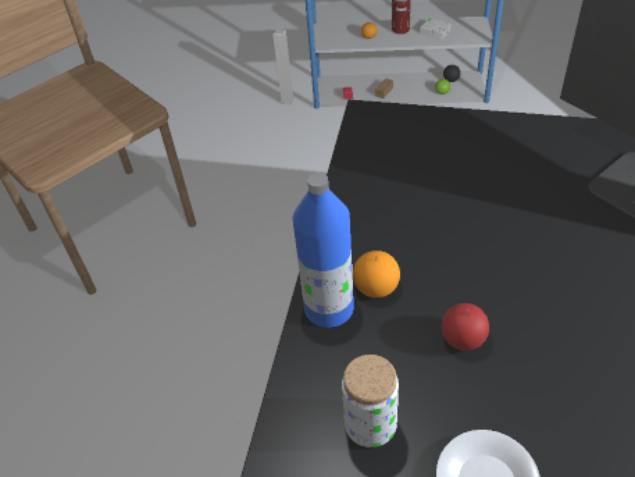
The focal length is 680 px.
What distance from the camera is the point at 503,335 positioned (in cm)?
115.9

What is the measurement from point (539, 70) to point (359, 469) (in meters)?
2.17

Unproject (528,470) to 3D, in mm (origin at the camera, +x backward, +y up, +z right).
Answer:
(-987, -335, 305)

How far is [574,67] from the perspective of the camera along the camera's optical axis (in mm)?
1329

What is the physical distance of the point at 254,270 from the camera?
2135 millimetres

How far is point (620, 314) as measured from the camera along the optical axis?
3.839 feet

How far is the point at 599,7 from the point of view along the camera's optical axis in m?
1.22

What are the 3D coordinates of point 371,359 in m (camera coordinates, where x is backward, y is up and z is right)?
(-0.982, -0.173, 0.078)

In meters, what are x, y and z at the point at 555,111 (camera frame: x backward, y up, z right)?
(-2.557, 0.480, 0.901)

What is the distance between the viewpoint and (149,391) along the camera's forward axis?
1877 mm

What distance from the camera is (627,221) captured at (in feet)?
4.30

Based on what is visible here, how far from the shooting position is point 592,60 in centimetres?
128.8

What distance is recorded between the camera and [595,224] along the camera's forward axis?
1.31 meters
